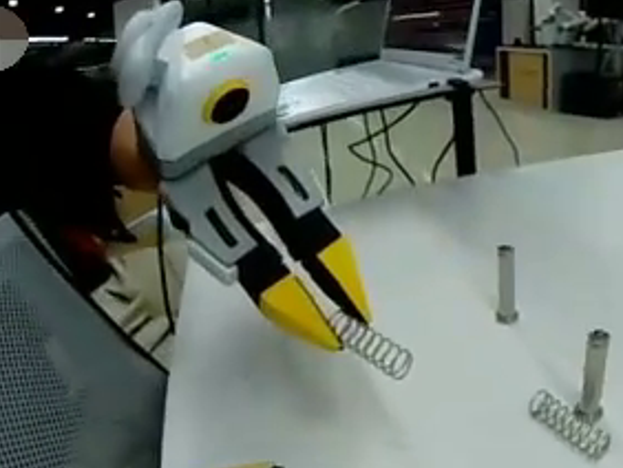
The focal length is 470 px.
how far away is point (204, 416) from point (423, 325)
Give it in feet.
0.6 feet
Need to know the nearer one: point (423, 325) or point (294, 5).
Point (423, 325)
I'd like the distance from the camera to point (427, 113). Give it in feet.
14.4 feet
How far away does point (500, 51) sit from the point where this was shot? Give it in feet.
15.7 feet
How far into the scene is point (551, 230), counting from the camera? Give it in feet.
1.4 feet
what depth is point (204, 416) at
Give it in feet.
1.0 feet
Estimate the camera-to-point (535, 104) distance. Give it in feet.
14.9 feet
